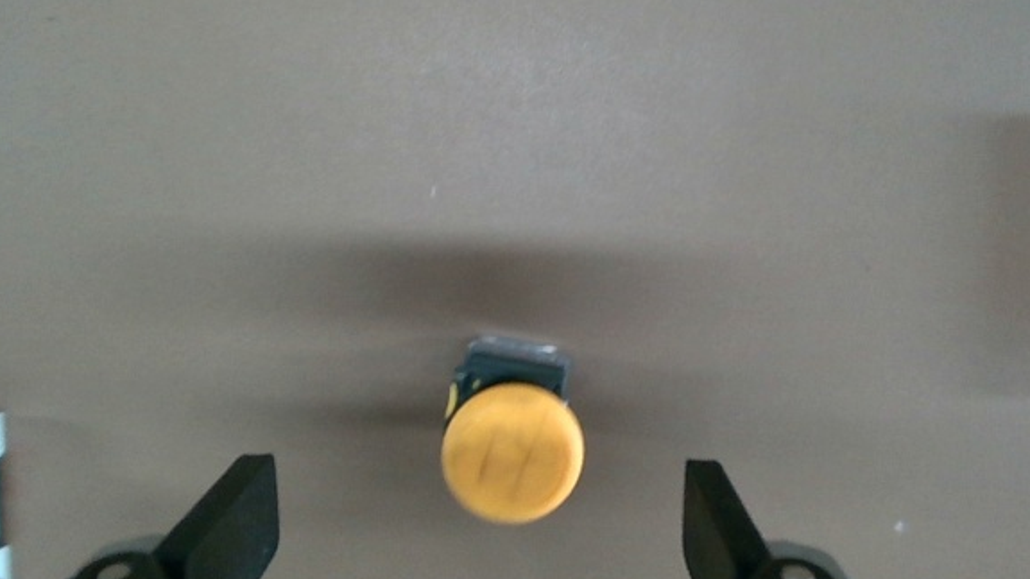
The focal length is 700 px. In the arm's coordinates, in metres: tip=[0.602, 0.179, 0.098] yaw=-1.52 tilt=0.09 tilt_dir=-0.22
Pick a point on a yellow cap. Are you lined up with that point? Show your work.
Yellow cap: at (515, 441)
Spot straight below the gripper: (490, 441)
Error right in the image ≈ 0.007 m
Error up in the image ≈ 0.000 m
Image right, in the arm's axes = (cos(yaw), sin(yaw)) = (cos(-1.52), sin(-1.52)) = (0.051, -0.999)
Image up, in the arm's axes = (-sin(yaw), cos(yaw)) = (0.999, 0.051)
Move = error right × image right + error up × image up = 0.007 × (0.051, -0.999) + 0.000 × (0.999, 0.051) = (0.000, -0.007) m
New position = tip + move = (0.602, 0.179) + (0.000, -0.007) = (0.602, 0.172) m
Distance to move = √(0.000² + (-0.007)²) = 0.007 m
Lined up (within 0.02 m)? 0.007 < 0.02, so yes
